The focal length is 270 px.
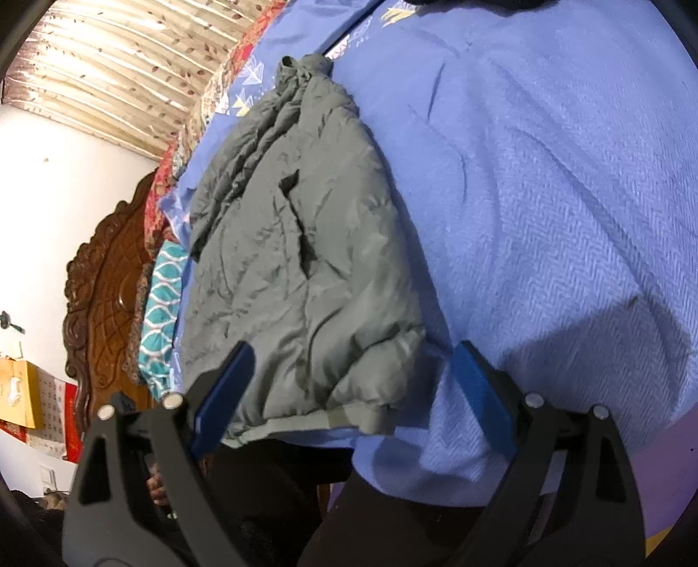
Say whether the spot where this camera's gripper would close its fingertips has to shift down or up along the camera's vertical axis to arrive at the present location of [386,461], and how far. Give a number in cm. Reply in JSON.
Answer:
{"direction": "down", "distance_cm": 5.7}

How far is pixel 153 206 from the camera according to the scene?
0.896m

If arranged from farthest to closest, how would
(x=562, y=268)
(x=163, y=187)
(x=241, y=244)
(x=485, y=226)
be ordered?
1. (x=163, y=187)
2. (x=241, y=244)
3. (x=485, y=226)
4. (x=562, y=268)

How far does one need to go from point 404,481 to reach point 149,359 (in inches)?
35.04

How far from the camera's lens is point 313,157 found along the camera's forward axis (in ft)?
0.681

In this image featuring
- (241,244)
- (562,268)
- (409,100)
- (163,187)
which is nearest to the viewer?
(562,268)

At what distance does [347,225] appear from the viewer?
13.9 centimetres

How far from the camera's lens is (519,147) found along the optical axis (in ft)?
0.296

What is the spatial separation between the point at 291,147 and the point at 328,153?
0.123 m

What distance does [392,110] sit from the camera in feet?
0.584

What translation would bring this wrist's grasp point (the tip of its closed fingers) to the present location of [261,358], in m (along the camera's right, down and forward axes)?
(-0.057, 0.013, 0.024)

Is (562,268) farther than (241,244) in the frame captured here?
No

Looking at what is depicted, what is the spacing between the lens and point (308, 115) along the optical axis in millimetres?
248

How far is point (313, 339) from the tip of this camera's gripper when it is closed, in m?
0.021

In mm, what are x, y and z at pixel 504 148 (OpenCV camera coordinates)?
(68, -58, 97)

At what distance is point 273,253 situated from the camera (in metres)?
0.206

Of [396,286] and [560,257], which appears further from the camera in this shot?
[396,286]

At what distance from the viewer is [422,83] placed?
160mm

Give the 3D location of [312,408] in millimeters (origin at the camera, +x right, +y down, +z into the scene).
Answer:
(-21, 68, 128)

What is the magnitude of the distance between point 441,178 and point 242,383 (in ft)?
0.436

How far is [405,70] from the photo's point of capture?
0.604 feet

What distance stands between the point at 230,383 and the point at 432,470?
0.092 metres

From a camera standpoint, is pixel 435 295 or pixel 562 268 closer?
pixel 562 268

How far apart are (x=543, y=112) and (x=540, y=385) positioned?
115mm

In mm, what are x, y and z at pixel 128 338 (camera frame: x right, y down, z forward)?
(-1008, 275, 878)

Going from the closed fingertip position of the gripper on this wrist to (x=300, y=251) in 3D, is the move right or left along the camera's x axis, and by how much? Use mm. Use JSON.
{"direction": "left", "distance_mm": 36}

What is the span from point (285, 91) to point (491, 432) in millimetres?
420
